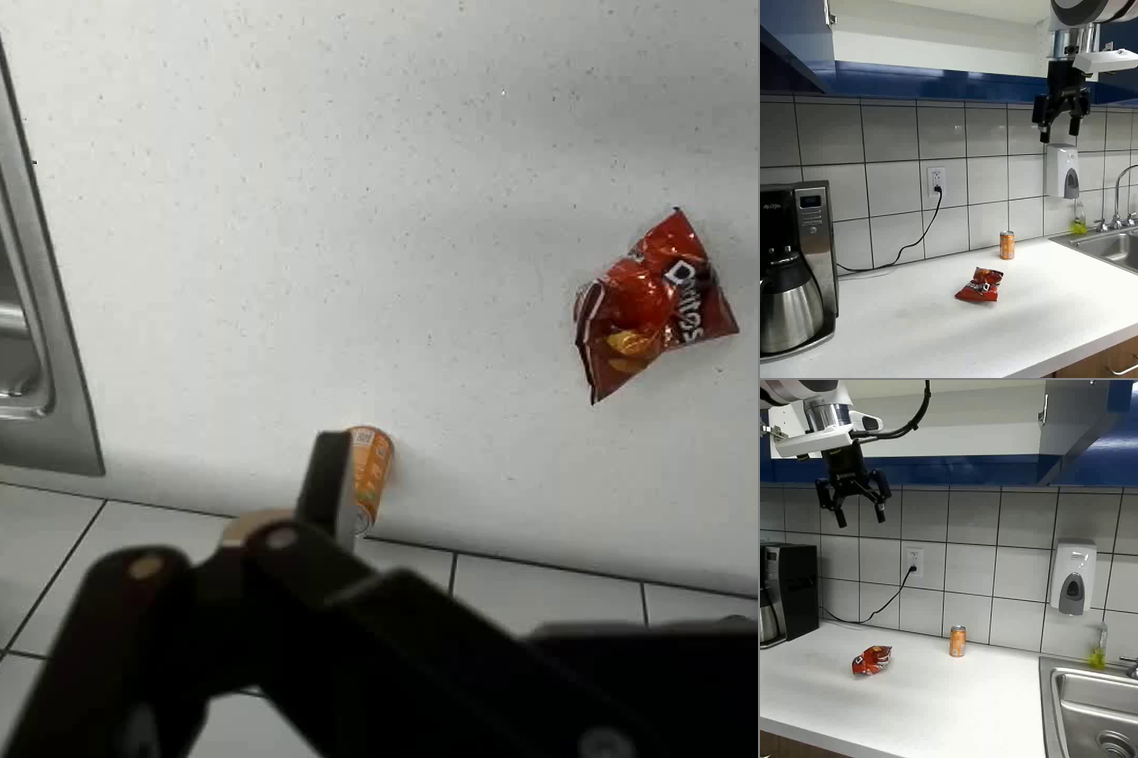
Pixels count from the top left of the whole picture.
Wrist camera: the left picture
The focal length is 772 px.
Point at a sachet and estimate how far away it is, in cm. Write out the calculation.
Location: (655, 302)
Edge pixels: (574, 336), (713, 267)
Size in the image = sqrt((713 - 574)**2 + (336 - 267)**2) = 155 px
Physical size ~ 11.6 cm
Distance = focal length * physical size / size in the image = 772 * 11.6 / 155 = 57.8 cm
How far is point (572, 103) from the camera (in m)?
0.549
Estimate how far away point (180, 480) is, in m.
0.839
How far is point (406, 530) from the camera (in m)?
0.822
